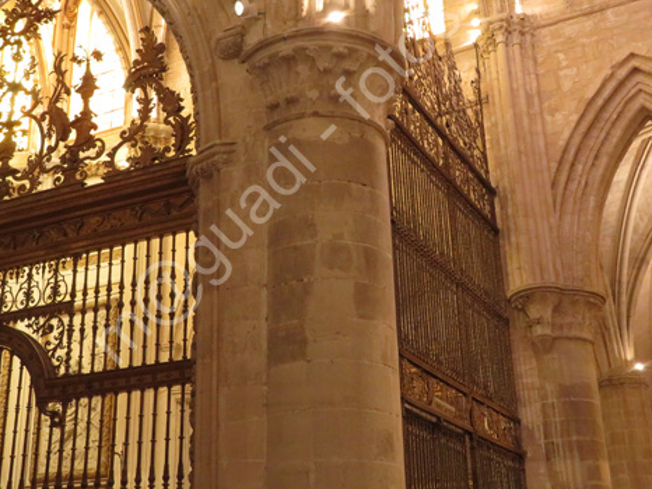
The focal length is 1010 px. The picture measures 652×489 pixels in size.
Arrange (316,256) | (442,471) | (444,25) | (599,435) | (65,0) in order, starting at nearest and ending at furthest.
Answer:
1. (316,256)
2. (442,471)
3. (599,435)
4. (444,25)
5. (65,0)

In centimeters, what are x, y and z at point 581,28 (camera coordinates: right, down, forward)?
(328, -278, 1302)

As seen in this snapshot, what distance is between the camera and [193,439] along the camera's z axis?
24.5 feet

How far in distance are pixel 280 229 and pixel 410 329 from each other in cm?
195

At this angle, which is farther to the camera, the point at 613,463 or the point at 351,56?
the point at 613,463

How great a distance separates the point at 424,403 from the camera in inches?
337

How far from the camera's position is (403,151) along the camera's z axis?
948 centimetres

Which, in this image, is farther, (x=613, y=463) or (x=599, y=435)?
(x=613, y=463)

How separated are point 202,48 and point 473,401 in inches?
170

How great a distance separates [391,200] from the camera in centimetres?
882

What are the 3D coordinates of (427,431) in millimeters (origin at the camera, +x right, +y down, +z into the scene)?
(846, 1563, 8581)

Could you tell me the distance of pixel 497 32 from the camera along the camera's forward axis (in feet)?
42.7

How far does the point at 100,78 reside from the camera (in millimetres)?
17023

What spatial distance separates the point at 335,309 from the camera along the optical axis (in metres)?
6.92

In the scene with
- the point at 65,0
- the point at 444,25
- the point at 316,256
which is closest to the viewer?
the point at 316,256

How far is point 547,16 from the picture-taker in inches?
524

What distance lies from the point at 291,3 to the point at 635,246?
1212 centimetres

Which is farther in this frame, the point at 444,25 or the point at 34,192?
the point at 444,25

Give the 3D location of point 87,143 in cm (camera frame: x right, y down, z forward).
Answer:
(-228, -97, 953)

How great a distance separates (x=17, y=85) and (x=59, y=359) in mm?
3225

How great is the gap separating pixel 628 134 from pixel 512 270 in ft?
7.94

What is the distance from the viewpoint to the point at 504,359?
11607 mm

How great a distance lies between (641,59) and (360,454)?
7.95 metres
